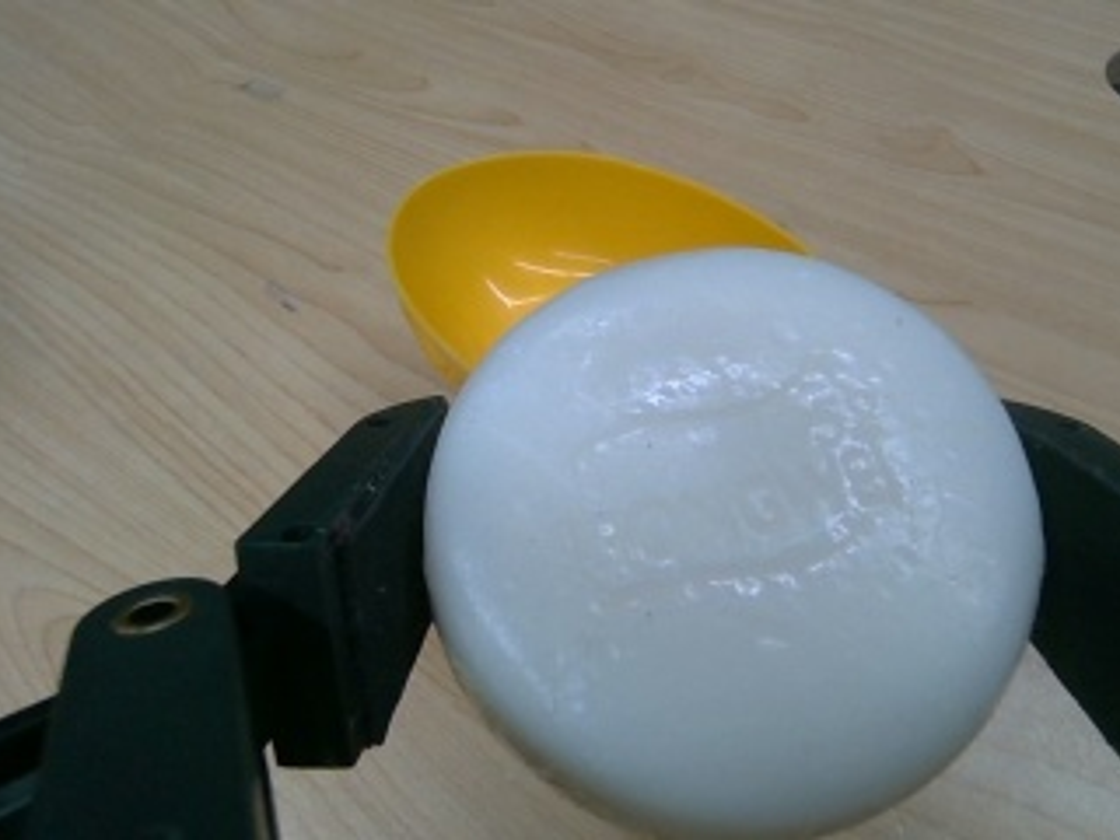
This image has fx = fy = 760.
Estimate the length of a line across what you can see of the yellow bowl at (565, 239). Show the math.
Actual size ≈ 7.8 cm
Edges: (399, 298), (695, 182)
Apparent size = sqrt((695 - 399)^2 + (298 - 182)^2) = 318 px
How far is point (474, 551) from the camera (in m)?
0.074
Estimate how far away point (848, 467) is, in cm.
7.4
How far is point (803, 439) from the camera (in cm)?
7.5
